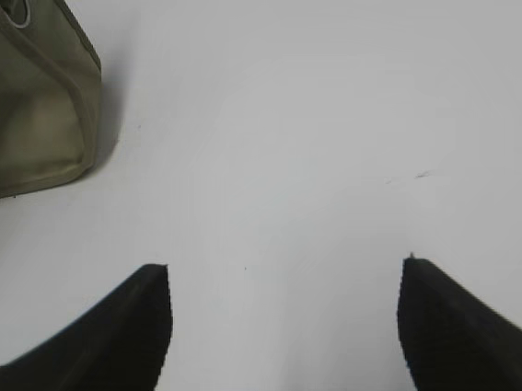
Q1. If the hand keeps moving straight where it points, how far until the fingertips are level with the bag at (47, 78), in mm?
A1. 273 mm.

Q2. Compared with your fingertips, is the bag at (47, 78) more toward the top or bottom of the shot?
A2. Top.

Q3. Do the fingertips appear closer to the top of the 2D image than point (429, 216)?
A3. No.

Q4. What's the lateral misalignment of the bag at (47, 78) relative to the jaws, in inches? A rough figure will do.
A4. Left 7 in.

